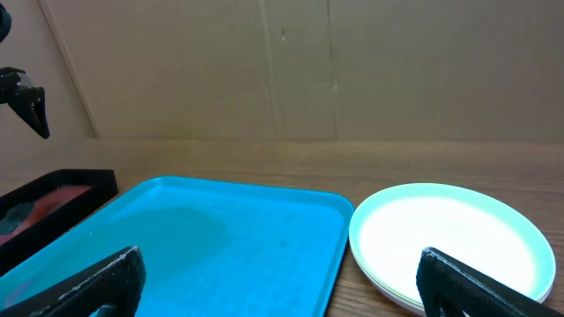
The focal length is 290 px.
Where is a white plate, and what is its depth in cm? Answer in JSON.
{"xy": [416, 216], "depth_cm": 35.8}
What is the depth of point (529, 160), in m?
0.447
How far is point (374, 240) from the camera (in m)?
0.332
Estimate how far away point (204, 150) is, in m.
0.711
